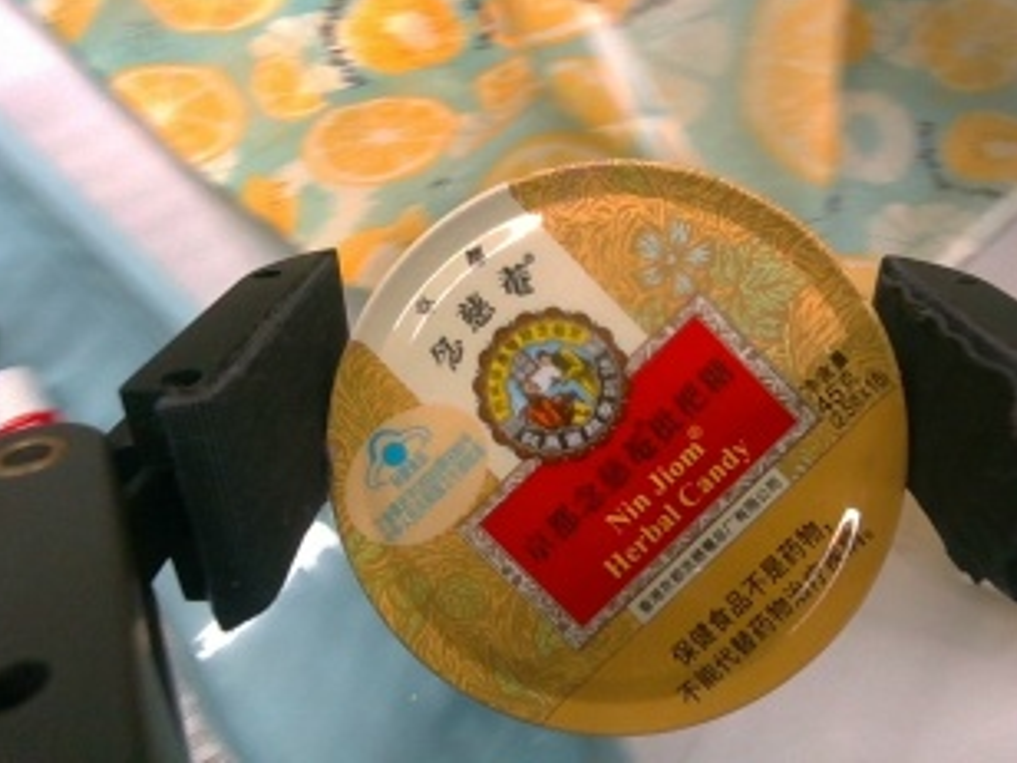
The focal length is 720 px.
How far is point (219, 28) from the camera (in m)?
0.27
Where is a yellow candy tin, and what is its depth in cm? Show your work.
Position in the image: (619, 427)
Edge pixels: (331, 447), (906, 447)
Size in pixels = 906 - 331 = 575 px
Physical size ≈ 6.2 cm
Distance from the camera = focal length · physical size / size in pixels = 720 · 6.2 / 575 = 7.8 cm
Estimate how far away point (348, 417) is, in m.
0.08
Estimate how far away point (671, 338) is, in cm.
7.7
